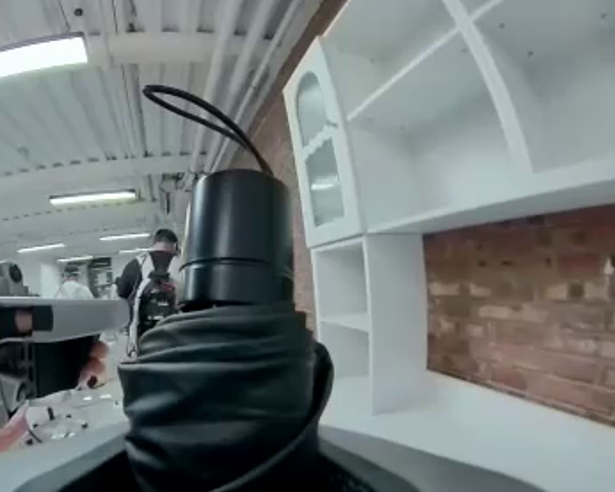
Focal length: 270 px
Q: closest to cam between the spot at pixel [384, 357] and the spot at pixel [70, 89]?
A: the spot at pixel [384, 357]
Q: closest to cam between the spot at pixel [415, 382] and the spot at pixel [199, 372]?
A: the spot at pixel [199, 372]
Q: closest to cam between the spot at pixel [107, 199] and the spot at pixel [212, 446]?
A: the spot at pixel [212, 446]
Q: Range to the spot at pixel [109, 247]? No need to be exact.
A: 135 inches
Q: Q: distance between the spot at pixel [415, 382] and the spot at pixel [384, 357]? No need to be exact.
A: 6 inches
Q: Straight-line distance, the spot at pixel [109, 247] to the spot at pixel [70, 89]? No need to be exact.
A: 103 inches
